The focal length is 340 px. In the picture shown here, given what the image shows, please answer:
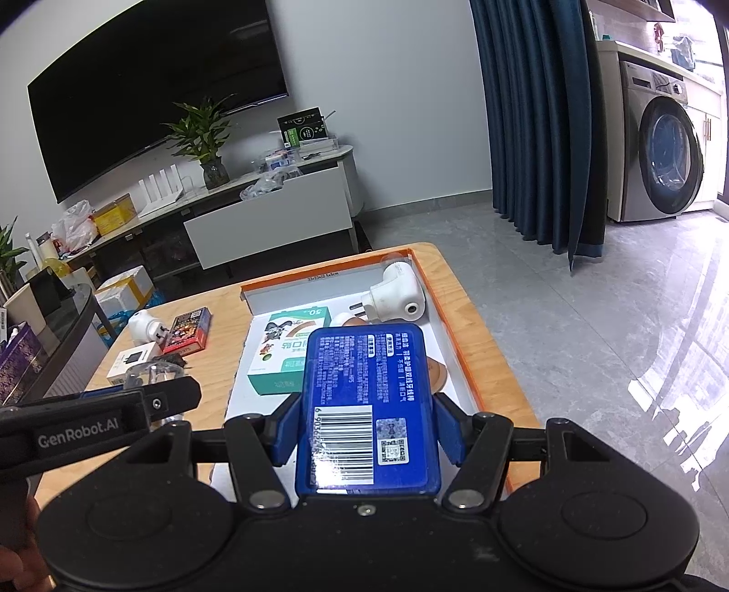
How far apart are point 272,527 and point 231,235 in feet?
4.147

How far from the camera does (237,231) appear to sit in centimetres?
115.7

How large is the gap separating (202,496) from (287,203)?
1194 millimetres

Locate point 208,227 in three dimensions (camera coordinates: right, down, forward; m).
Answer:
(-0.584, -0.340, 1.122)

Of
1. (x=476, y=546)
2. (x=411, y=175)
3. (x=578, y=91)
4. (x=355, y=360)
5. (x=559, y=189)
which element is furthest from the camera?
(x=411, y=175)

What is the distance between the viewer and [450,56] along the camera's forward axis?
121.5 centimetres

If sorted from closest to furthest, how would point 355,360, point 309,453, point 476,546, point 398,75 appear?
1. point 476,546
2. point 309,453
3. point 355,360
4. point 398,75

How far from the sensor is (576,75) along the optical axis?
67.2 cm

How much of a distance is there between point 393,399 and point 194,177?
1.693 metres

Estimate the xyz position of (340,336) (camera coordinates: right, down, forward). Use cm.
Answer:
(-1.2, 0.8, 15.3)

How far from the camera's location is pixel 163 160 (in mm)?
1307

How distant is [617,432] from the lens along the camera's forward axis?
57.7 cm

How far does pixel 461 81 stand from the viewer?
4.258 ft

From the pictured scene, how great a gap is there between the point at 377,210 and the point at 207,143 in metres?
0.912

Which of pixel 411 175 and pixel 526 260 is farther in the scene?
pixel 411 175

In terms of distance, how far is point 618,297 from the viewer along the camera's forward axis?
90.7cm

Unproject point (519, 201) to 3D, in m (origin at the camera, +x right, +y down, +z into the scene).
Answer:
(0.646, -0.505, 1.284)

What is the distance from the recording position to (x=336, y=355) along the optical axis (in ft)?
0.479

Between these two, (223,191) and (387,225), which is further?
(387,225)

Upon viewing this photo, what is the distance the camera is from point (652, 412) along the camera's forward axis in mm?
578

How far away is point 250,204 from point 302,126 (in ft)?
1.636

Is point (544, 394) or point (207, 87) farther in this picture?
point (207, 87)

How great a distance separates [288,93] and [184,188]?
0.674 m
